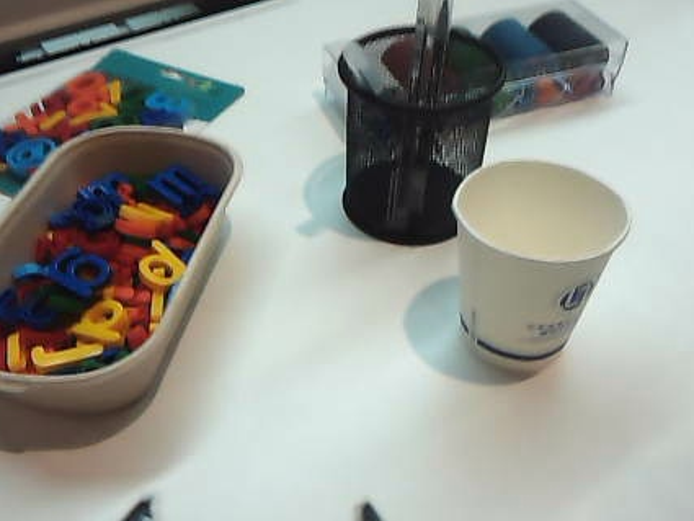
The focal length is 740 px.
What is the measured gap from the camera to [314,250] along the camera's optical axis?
43.3 cm

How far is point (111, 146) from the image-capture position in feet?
1.434

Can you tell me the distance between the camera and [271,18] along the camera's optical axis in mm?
647

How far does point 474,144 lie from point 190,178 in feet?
0.545

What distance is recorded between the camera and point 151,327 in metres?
0.359

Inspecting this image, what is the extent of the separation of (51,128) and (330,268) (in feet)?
0.759

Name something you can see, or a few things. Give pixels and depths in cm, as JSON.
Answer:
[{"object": "white paper cup", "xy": [536, 262], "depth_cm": 30.3}, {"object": "pen container", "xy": [417, 136], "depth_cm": 38.3}]

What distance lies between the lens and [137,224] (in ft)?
1.295

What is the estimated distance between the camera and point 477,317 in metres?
0.353

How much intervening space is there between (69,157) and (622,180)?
1.121 feet

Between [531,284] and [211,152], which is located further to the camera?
[211,152]

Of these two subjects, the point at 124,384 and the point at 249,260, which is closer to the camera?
the point at 124,384

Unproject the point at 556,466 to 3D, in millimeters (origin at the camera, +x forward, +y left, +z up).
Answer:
(333, -92, -90)

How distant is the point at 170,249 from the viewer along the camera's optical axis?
0.403 meters

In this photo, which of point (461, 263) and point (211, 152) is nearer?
point (461, 263)

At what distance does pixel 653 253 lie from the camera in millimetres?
431

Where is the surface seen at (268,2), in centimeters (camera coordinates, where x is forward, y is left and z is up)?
(67.1, 7.2, 23.7)

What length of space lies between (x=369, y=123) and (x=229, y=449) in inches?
7.08
